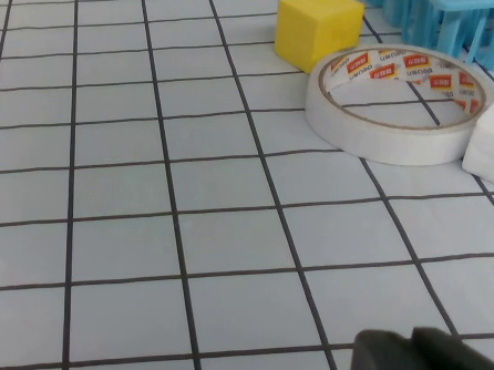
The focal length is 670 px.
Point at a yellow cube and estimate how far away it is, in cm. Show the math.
Pixel: (320, 28)
Edges: (276, 26), (359, 34)
Size in pixels = sqrt((359 - 276)^2 + (34 - 26)^2) = 83 px
Real size ≈ 5.0 cm
Distance from the camera = focal length * real size / size in pixels = 670 * 5.0 / 83 = 40.4 cm
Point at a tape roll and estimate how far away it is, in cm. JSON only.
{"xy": [393, 101], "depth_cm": 39.1}
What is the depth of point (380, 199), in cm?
32.4
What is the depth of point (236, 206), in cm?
32.4
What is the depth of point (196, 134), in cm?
37.2
